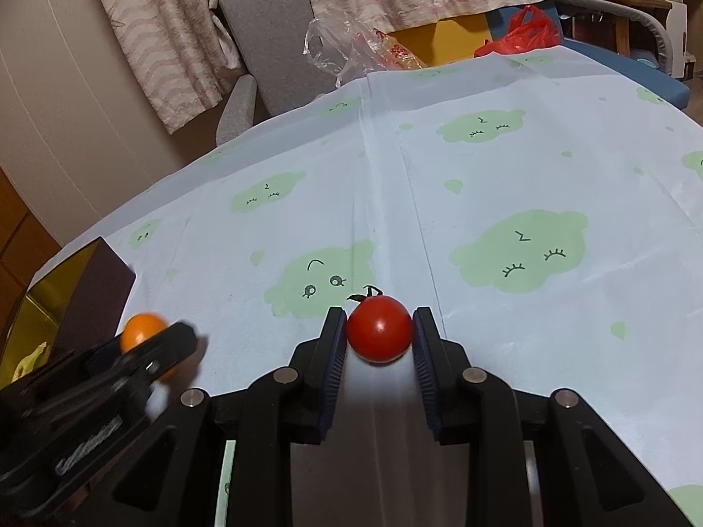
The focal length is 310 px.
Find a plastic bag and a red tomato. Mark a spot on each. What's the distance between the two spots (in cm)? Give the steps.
Plastic bag: at (538, 33), depth ≈ 53.0 cm
Red tomato: at (378, 328), depth ≈ 11.1 cm
Difference in the image plane ≈ 60.9 cm
Depth difference = 53.0 - 11.1 = 41.9 cm
Distance = sqrt(difference in the image plane^2 + depth difference^2) = sqrt(60.9^2 + 41.9^2) = 73.9 cm
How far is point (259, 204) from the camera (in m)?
0.236
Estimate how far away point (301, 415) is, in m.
0.067
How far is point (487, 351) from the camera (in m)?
0.112
